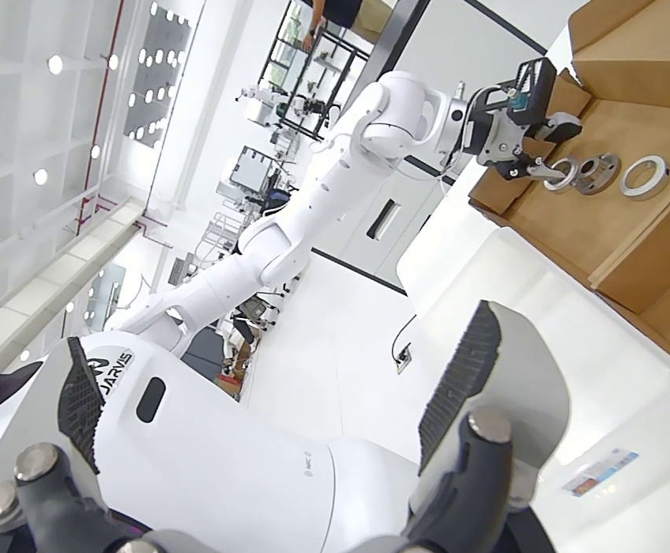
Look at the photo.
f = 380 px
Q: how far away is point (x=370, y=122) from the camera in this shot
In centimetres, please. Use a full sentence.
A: The z-distance from the camera to point (x=370, y=122) is 55.4 cm.
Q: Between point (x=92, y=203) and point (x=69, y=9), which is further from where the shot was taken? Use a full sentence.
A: Of point (x=69, y=9) and point (x=92, y=203), the camera is farther from point (x=92, y=203).
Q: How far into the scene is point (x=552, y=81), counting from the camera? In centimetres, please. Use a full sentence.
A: Point (x=552, y=81) appears at a camera distance of 47.3 cm.
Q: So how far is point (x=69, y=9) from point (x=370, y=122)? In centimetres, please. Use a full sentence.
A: A string stretched from point (x=69, y=9) to point (x=370, y=122) would measure 667.8 cm.
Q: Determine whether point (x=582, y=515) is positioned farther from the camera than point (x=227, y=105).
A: No.
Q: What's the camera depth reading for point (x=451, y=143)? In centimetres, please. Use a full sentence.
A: Point (x=451, y=143) has a depth from the camera of 56.6 cm.
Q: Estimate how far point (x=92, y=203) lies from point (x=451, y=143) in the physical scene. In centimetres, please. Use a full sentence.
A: In the real scene, point (x=451, y=143) and point (x=92, y=203) are separated by 753.5 cm, point to point.
